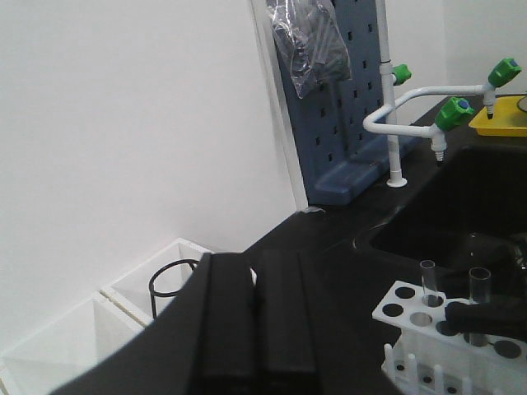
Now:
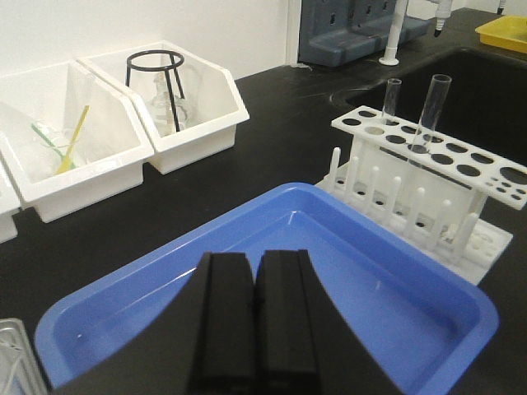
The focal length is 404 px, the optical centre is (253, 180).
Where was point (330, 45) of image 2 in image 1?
[336, 185]
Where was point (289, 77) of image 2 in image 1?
[305, 227]
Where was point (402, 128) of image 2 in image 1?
[450, 306]
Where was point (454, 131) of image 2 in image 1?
[485, 225]
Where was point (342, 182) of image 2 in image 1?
[402, 367]
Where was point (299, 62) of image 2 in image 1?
[310, 205]
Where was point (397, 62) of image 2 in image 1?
[405, 181]
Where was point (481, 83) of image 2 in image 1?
[495, 175]
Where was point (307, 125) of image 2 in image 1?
[341, 288]
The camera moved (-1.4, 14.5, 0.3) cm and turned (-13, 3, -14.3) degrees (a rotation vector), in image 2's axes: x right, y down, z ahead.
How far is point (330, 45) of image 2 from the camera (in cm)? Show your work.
Match in image 1: (336, 185)
Lens distortion: small
With the camera's turn undone = (336, 185) rotated by (13, -3, 14.3) degrees = (323, 111)
Shift in y = 111 − 45 = 66 px
Pixels from centre = 111 − 180 = -69 px
Depth = (focal length × move down − pixels from centre × move ahead) / shift = (404 × 14.5 − (-69) × 0.3) / 66 = (5858 − (-20.7)) / 66 = 5878.7 / 66 = 89.1 cm
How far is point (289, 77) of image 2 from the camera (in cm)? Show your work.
Match in image 1: (305, 227)
Lens distortion: small
With the camera's turn undone = (305, 227) rotated by (13, -3, 14.3) degrees = (282, 145)
Shift in y = 145 − 77 = 68 px
Pixels from centre = 145 − 180 = -35 px
Depth = (focal length × move down − pixels from centre × move ahead) / shift = (404 × 14.5 − (-35) × 0.3) / 68 = (5858 − (-10.5)) / 68 = 5868.5 / 68 = 86.3 cm
